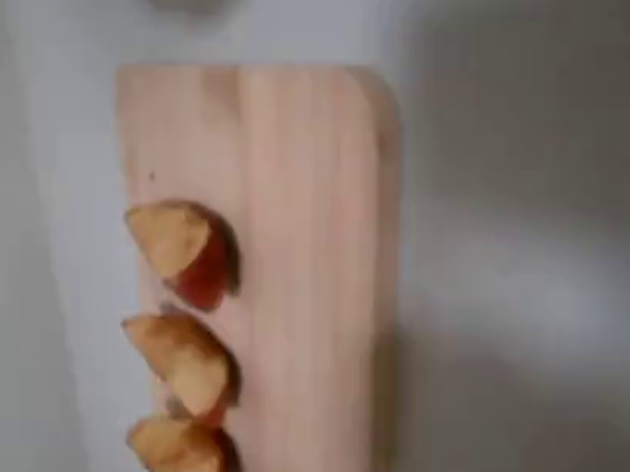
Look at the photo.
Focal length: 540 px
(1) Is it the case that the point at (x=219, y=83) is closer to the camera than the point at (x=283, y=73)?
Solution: No
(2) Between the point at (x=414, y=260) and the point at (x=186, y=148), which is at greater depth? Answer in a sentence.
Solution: Of the point at (x=414, y=260) and the point at (x=186, y=148), the more distant from the viewpoint is the point at (x=186, y=148).
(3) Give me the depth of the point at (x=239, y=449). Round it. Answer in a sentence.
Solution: Relative to the camera, the point at (x=239, y=449) sits at a depth of 25 centimeters.
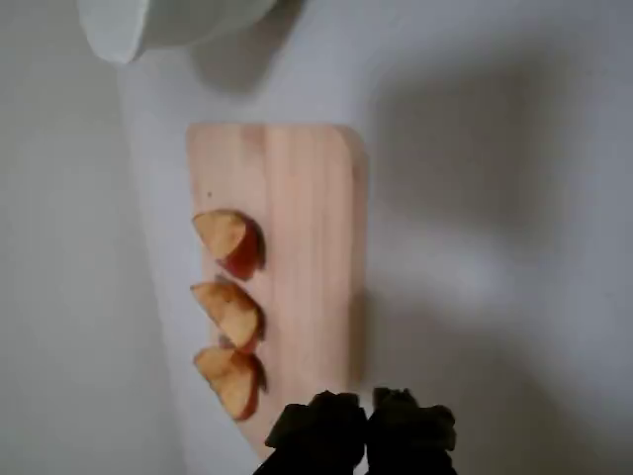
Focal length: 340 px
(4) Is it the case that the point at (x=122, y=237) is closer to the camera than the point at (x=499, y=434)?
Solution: No
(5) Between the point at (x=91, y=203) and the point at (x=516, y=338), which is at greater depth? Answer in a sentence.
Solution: Of the point at (x=91, y=203) and the point at (x=516, y=338), the more distant from the viewpoint is the point at (x=91, y=203).
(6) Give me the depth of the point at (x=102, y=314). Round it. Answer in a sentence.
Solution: Relative to the camera, the point at (x=102, y=314) sits at a depth of 50 centimeters.
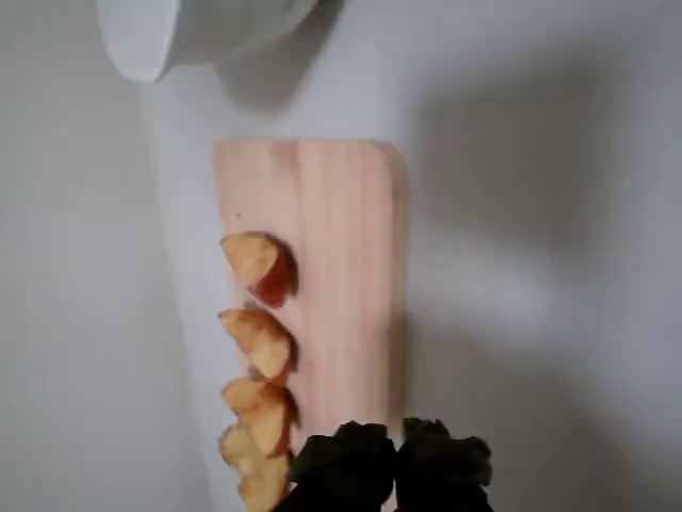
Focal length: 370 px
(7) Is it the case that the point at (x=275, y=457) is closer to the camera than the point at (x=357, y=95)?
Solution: No
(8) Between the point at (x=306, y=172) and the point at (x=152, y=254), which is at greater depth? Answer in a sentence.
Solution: Of the point at (x=306, y=172) and the point at (x=152, y=254), the more distant from the viewpoint is the point at (x=152, y=254).
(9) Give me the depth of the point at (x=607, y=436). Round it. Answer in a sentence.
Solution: Relative to the camera, the point at (x=607, y=436) sits at a depth of 11 centimeters.
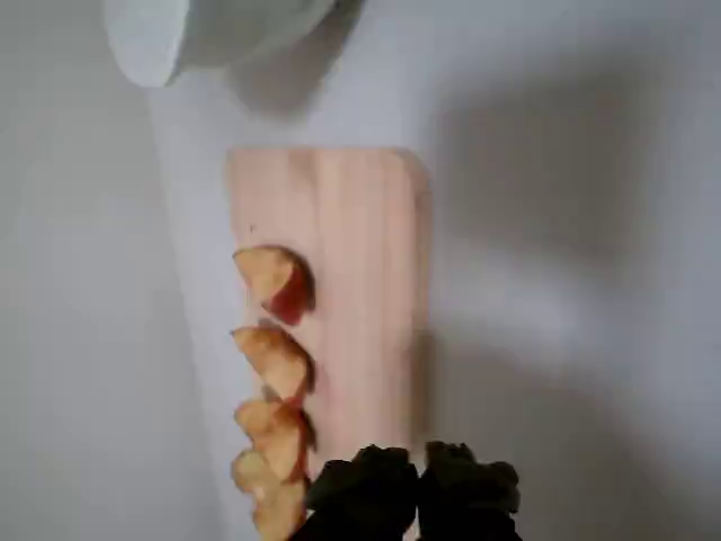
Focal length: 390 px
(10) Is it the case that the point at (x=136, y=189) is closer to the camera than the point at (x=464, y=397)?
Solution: No
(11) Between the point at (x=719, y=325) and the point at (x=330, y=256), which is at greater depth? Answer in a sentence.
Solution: Of the point at (x=719, y=325) and the point at (x=330, y=256), the more distant from the viewpoint is the point at (x=330, y=256).
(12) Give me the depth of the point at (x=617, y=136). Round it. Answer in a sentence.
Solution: Relative to the camera, the point at (x=617, y=136) sits at a depth of 9 centimeters.
